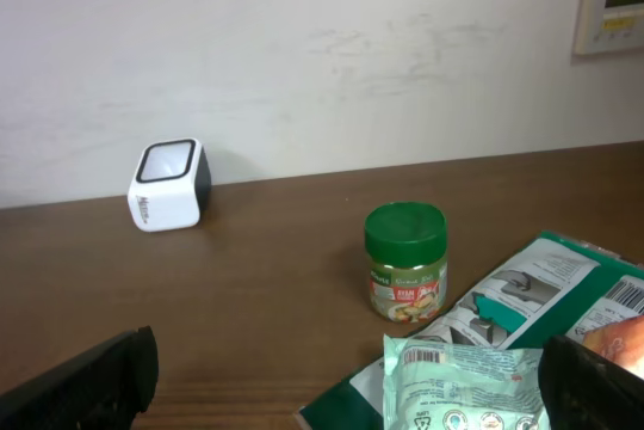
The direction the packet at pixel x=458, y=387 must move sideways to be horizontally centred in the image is left.
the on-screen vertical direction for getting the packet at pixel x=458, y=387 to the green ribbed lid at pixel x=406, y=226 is up
